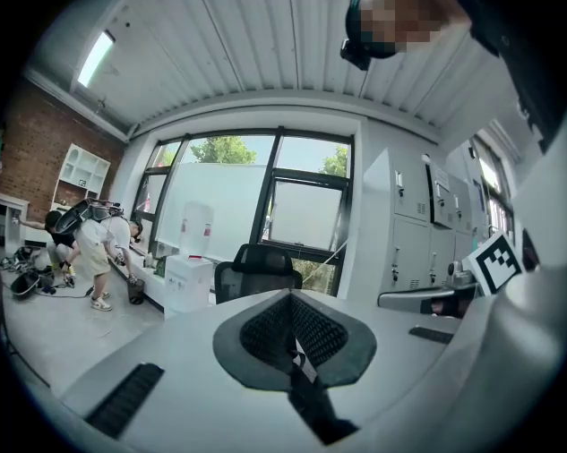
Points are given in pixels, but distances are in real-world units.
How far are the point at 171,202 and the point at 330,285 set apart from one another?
2.34 metres

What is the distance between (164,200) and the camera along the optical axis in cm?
161.0

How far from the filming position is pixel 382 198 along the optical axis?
0.68 meters

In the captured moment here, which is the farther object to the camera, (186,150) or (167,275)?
(186,150)

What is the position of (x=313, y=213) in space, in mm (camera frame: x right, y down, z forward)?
(320, -141, 1436)

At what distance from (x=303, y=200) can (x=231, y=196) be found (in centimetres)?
82.7

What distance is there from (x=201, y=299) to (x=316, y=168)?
1.71 metres

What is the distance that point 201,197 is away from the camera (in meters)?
1.56

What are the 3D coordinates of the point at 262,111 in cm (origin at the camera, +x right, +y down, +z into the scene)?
(-24.2, -133.1, 127.2)

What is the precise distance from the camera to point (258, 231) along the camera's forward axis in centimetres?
131.2

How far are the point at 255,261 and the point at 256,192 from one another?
3.152 feet

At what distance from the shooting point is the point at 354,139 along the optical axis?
134.2 centimetres

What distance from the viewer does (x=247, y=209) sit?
1.45 m

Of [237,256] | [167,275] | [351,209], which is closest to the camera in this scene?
[237,256]

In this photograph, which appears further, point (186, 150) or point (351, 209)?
point (186, 150)

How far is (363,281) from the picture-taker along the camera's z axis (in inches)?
29.64

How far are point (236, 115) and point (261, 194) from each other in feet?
3.66

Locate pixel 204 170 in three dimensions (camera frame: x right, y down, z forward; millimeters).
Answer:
(-1075, -763, 1616)

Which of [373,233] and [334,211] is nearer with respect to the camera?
[373,233]

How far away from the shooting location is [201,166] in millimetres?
1633

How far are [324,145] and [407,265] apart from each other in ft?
5.03

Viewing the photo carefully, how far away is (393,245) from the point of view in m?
0.56

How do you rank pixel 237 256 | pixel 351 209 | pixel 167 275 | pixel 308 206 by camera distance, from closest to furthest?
1. pixel 237 256
2. pixel 167 275
3. pixel 351 209
4. pixel 308 206
